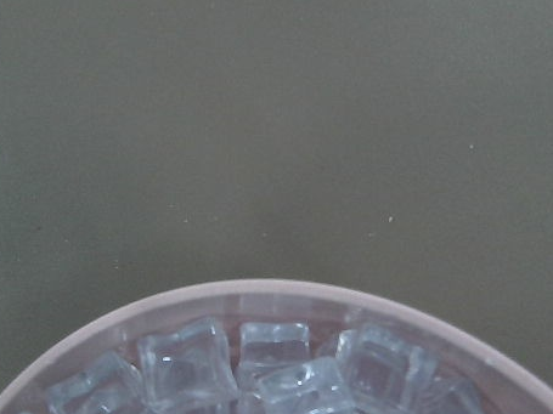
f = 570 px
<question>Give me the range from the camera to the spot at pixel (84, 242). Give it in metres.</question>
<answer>That's 0.263 metres.</answer>
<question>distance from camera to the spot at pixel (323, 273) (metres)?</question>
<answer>That's 0.236 metres.</answer>
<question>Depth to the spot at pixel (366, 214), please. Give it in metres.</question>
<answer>Close to 0.236 metres.</answer>
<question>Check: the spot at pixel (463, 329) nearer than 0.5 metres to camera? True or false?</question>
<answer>True.</answer>
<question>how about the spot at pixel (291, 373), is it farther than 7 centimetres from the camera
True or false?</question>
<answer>True.</answer>
